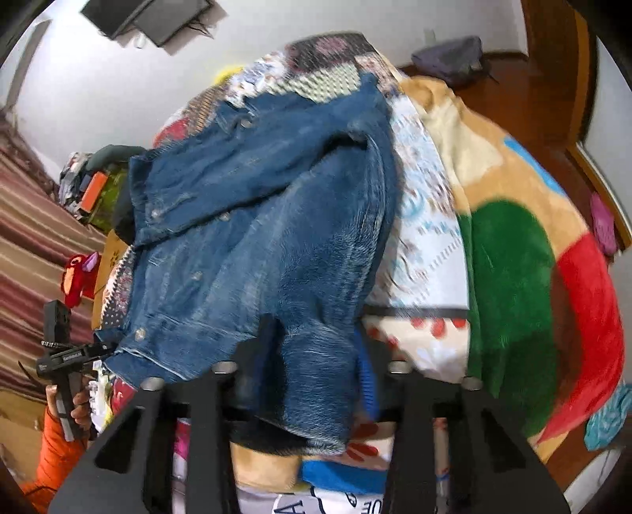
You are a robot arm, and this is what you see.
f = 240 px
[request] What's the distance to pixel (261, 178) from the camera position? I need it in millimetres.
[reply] 298
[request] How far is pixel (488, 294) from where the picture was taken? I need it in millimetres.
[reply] 110
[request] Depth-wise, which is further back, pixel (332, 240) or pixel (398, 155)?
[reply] pixel (398, 155)
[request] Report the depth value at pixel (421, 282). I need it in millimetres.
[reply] 116
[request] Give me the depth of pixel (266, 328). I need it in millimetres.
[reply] 102
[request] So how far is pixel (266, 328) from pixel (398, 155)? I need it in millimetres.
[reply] 164
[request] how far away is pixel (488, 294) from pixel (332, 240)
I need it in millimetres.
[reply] 96
